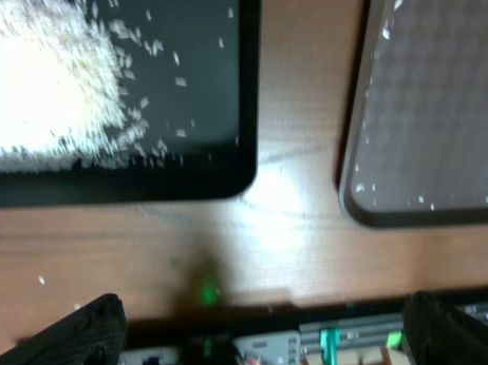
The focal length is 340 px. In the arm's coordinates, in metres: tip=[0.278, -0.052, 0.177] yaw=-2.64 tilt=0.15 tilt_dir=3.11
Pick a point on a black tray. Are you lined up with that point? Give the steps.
Black tray: at (216, 173)
Going straight down, the gripper lands at: (230, 109)
Gap right in the image ≈ -0.014 m
Gap up in the image ≈ -0.050 m
Image right, in the arm's axes = (cos(yaw), sin(yaw)) = (cos(-2.64), sin(-2.64)) = (-0.877, -0.481)
Image up, in the arm's axes = (-sin(yaw), cos(yaw)) = (0.481, -0.877)
Move = gap right × image right + gap up × image up = -0.014 × (-0.877, -0.481) + (-0.050) × (0.481, -0.877) = (-0.012, 0.051) m
New position = tip + move = (0.278, -0.052) + (-0.012, 0.051) = (0.266, -0.001) m
Distance to move = √((-0.012)² + 0.051²) = 0.052 m
Lined up (within 0.02 m)? 0.052 ≥ 0.02, so no
